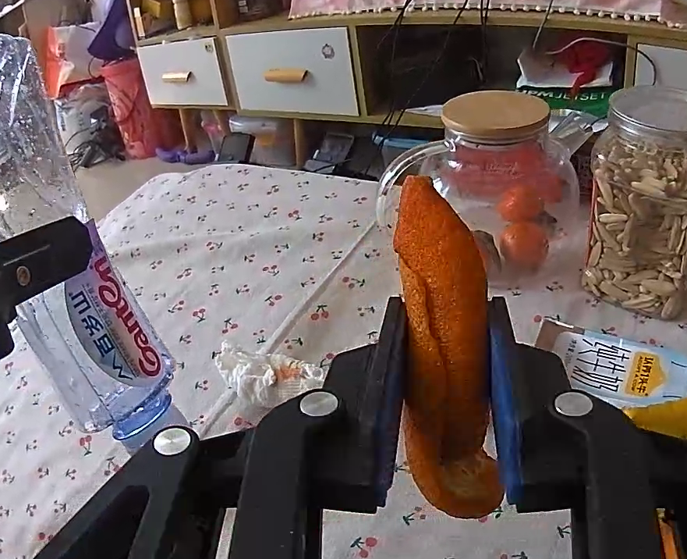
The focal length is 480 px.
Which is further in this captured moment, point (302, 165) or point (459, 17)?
point (302, 165)

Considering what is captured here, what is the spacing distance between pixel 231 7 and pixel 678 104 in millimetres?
1094

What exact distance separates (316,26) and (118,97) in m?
0.893

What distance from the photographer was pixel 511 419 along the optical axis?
0.248ft

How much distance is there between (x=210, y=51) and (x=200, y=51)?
0.128ft

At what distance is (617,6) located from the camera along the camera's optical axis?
611mm

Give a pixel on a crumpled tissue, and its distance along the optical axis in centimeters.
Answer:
[263, 373], 30.5 centimeters

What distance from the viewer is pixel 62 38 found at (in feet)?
5.108

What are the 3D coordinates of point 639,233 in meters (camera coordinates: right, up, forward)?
(0.193, 0.026, 0.274)

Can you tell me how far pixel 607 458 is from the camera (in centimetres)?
6.1

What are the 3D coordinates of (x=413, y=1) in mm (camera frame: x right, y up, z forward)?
(117, 528, 806)

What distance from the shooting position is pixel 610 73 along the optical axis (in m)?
0.704

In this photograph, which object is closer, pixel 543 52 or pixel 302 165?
pixel 543 52

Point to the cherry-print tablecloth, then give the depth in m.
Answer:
[231,248], 0.454 m

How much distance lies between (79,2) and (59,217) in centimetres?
221.6

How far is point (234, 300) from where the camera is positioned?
1.323 ft

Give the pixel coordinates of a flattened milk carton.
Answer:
(628,364)

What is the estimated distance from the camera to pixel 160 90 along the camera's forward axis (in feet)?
4.174

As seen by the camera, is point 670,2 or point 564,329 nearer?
point 564,329

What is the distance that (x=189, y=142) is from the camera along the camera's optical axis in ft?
4.681
